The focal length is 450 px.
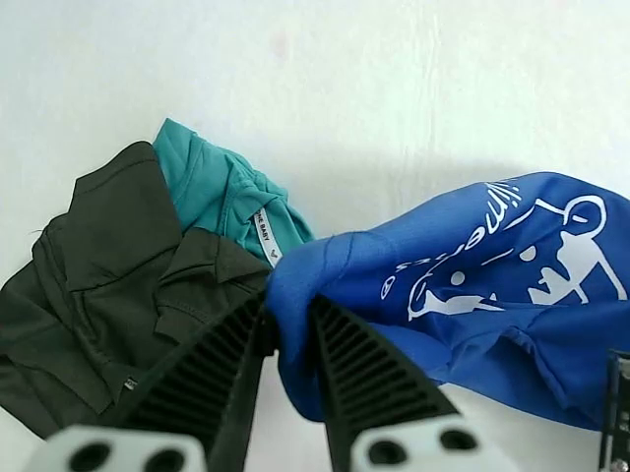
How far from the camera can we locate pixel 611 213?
22.9 cm

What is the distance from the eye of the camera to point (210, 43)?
330 mm

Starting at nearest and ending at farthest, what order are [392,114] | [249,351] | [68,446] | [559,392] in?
[68,446]
[249,351]
[559,392]
[392,114]

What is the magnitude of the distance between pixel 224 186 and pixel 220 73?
0.09 m

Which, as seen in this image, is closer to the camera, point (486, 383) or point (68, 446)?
point (68, 446)

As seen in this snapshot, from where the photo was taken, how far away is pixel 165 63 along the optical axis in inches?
13.18

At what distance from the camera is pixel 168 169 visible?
0.31 metres

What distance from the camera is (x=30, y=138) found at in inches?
13.73

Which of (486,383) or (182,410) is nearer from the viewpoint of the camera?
(182,410)

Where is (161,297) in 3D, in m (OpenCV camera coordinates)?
(-0.088, 0.041, 0.274)

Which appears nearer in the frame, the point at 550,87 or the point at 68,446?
the point at 68,446

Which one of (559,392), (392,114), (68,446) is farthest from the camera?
(392,114)

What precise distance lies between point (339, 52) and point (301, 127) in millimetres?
58

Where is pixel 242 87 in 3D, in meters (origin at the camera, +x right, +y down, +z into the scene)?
(-0.045, -0.103, 0.321)

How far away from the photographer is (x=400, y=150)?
29.4cm

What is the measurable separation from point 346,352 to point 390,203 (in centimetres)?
20.1

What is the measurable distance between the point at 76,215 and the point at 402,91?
0.23 metres

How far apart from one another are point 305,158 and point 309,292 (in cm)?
19.2

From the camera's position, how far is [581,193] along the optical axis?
0.23 meters

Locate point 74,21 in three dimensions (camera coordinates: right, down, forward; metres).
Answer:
(-0.182, -0.165, 0.354)

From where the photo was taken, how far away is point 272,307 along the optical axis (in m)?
0.12

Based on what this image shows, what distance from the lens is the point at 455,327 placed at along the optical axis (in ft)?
0.74

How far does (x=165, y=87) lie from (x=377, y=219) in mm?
185
